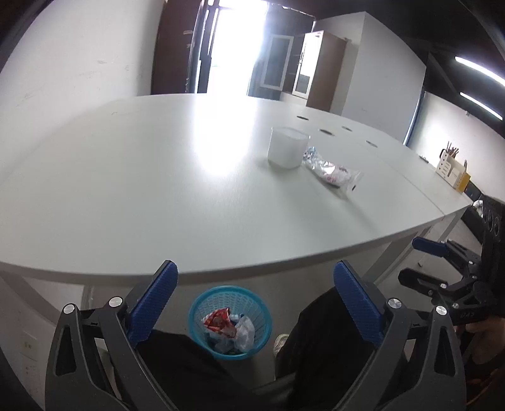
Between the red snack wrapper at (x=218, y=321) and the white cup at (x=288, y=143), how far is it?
0.608 m
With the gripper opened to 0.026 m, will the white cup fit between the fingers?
Nope
